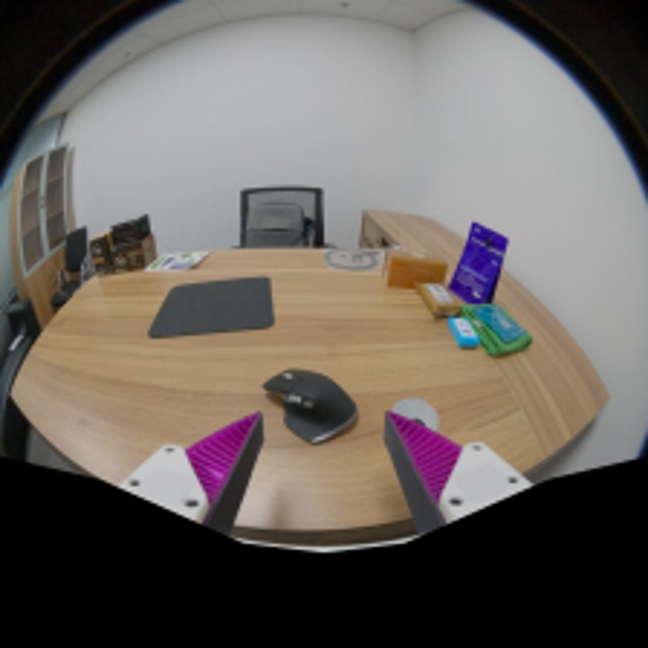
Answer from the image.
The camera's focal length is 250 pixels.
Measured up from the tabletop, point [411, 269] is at 5 cm.
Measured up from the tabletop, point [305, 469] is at 0 cm.
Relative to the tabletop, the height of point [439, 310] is 2 cm.
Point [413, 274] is 4 cm above the tabletop.
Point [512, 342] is 2 cm above the tabletop.
